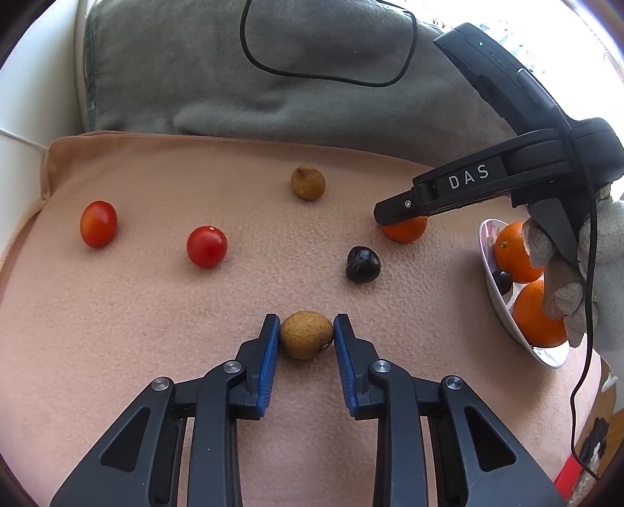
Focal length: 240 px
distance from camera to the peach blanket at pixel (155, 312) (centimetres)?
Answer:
11.1
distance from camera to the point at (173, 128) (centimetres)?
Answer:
19.8
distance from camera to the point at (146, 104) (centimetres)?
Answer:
17.1
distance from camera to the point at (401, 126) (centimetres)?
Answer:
21.3
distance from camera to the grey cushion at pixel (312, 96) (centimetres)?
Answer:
19.3
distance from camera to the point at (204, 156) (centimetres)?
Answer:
20.3
